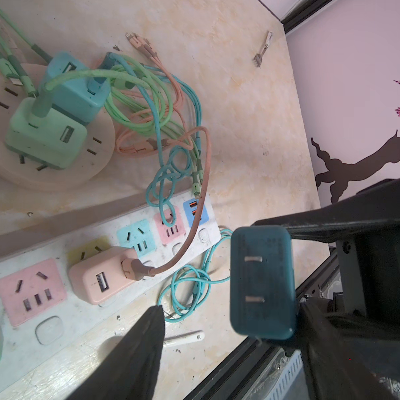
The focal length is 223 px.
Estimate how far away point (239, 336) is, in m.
0.35
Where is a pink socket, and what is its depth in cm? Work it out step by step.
Location: (30, 292)
Endpoints: (23, 269), (41, 312)
Size in the image = √((41 − 23)² + (312 − 269)²) = 47 px
Real size ≈ 3.3 cm
Distance = focal length × real size ÷ size in the image = 223 × 3.3 ÷ 47 = 15.7 cm
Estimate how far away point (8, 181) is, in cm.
18.9
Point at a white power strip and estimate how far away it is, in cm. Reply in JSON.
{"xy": [16, 339], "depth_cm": 15.6}
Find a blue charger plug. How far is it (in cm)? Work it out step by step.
Location: (263, 280)
Endpoints: (230, 282), (294, 282)
Size in the image = 294 − 230 = 64 px
Real size ≈ 2.6 cm
Distance = focal length × real size ÷ size in the image = 223 × 2.6 ÷ 64 = 9.1 cm
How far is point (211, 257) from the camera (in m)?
0.34
